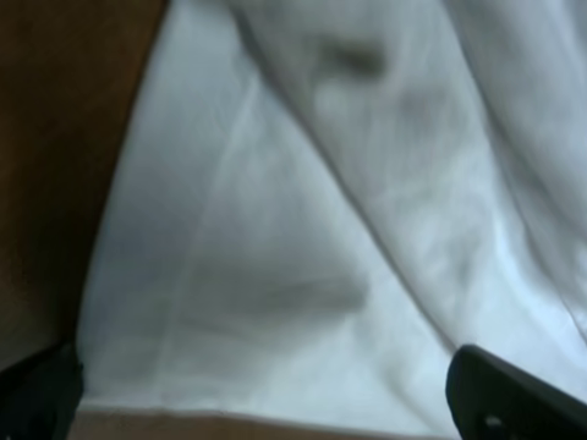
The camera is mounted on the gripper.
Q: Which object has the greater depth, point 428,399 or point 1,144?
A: Point 428,399
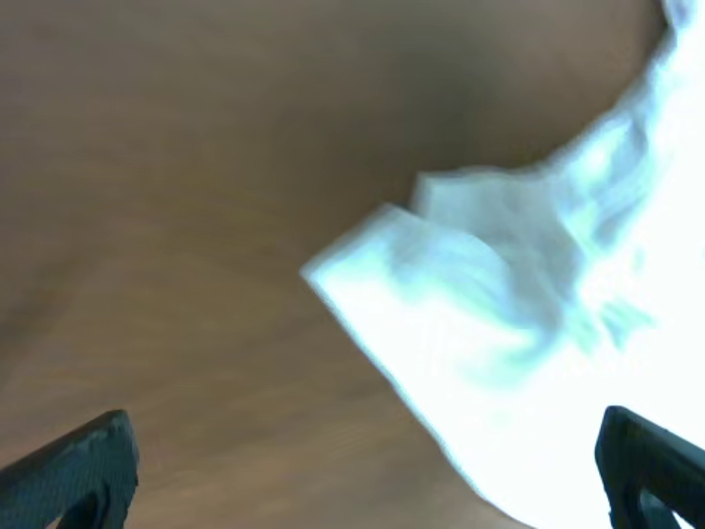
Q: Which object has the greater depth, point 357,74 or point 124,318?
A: Point 357,74
